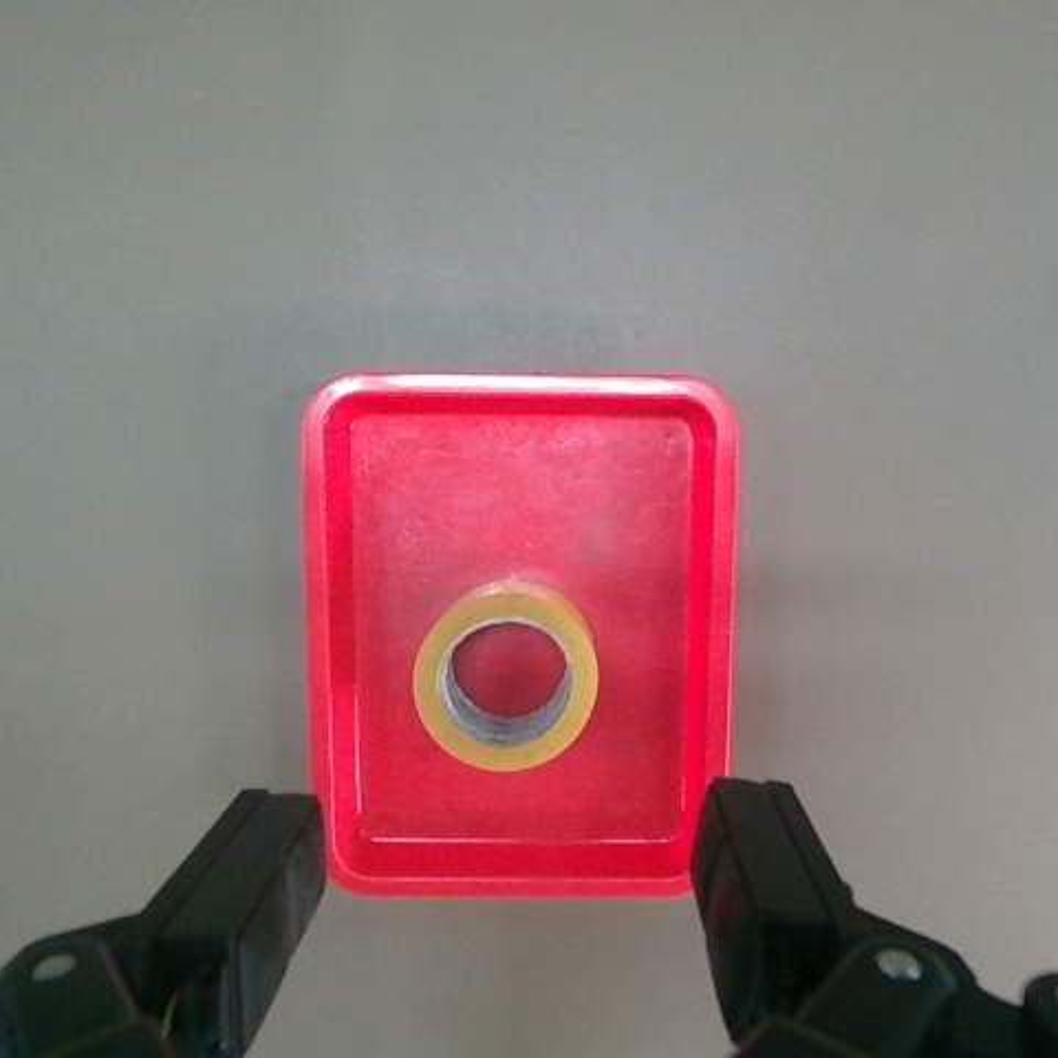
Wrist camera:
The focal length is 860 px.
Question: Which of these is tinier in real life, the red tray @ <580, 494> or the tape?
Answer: the tape

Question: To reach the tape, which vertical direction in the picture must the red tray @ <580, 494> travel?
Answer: down

